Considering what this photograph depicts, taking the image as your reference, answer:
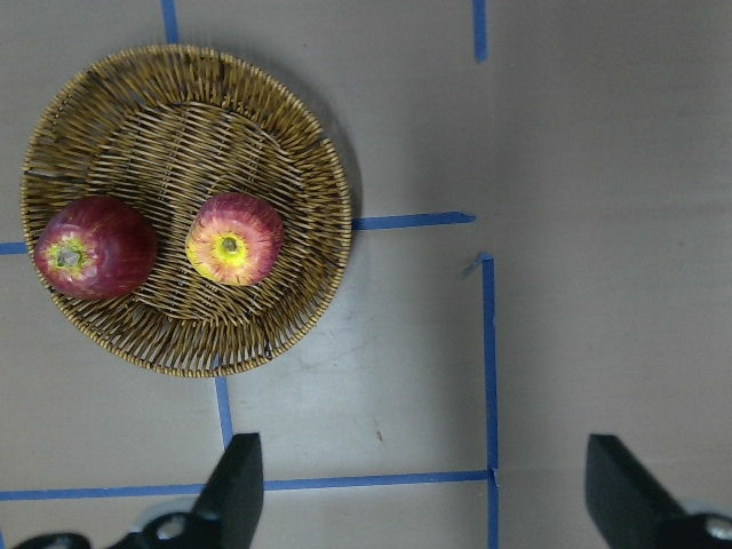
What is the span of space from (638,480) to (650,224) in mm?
376

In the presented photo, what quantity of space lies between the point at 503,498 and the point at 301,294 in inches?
10.58

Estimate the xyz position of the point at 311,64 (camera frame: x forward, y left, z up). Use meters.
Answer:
(0.411, 0.049, 0.162)

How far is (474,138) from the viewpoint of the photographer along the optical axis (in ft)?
1.389

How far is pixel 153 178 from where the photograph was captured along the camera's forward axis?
0.427 m

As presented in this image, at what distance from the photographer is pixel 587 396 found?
47.3cm

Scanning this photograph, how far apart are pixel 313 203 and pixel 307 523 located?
0.302 metres

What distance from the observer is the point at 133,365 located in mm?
470

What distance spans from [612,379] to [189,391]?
1.228 feet

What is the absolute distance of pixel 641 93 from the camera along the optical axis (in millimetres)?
415

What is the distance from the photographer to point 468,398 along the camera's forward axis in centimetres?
47.4

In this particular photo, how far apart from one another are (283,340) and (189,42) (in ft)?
0.793

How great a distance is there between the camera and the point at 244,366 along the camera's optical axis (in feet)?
1.399

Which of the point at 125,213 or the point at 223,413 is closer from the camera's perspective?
the point at 125,213

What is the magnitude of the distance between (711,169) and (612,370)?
18.4cm

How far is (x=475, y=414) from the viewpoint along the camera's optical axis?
47.7 centimetres

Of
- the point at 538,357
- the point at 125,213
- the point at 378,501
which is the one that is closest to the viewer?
the point at 125,213

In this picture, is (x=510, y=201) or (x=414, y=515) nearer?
(x=510, y=201)

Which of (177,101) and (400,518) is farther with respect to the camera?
(400,518)

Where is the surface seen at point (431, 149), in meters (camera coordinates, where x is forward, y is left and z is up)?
(0.425, -0.045, 0.100)

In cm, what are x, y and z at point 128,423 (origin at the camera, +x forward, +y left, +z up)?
(48.3, 22.4, -13.5)

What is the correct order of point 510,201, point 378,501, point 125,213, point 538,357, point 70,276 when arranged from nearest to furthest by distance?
1. point 70,276
2. point 125,213
3. point 510,201
4. point 538,357
5. point 378,501

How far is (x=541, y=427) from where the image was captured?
479 mm
